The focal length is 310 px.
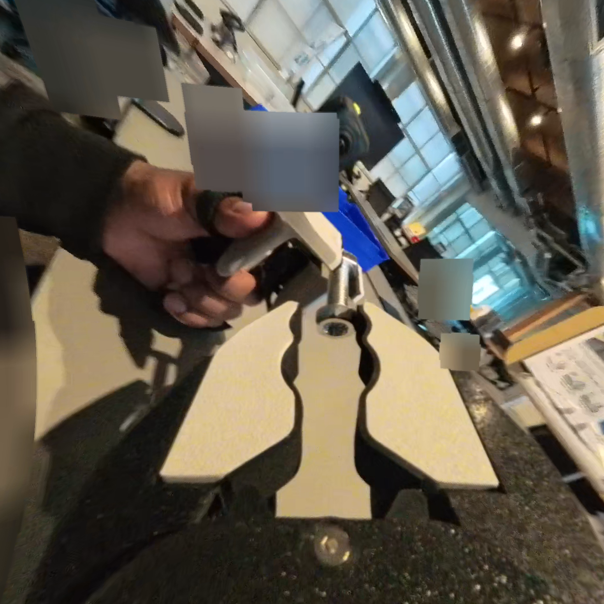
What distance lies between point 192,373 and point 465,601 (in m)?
0.07

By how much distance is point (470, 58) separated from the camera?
436.1cm

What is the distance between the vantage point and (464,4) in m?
3.81

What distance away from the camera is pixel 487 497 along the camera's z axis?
0.05 meters

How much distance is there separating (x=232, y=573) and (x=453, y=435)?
0.05 meters

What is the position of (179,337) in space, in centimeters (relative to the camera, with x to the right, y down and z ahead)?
(-8.9, 3.0, 24.1)

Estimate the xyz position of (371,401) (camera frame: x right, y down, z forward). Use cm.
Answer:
(1.8, 2.6, 7.5)

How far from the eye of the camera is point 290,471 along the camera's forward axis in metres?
0.07

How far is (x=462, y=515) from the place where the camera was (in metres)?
0.05

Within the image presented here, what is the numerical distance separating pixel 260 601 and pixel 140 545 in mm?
24

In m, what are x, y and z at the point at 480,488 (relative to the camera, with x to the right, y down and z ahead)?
(0.035, 0.036, 0.055)

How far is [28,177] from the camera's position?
205 mm

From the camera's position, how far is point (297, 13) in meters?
5.33

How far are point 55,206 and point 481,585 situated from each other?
262mm

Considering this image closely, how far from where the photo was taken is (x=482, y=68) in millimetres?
4343

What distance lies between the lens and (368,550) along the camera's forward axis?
0.144ft
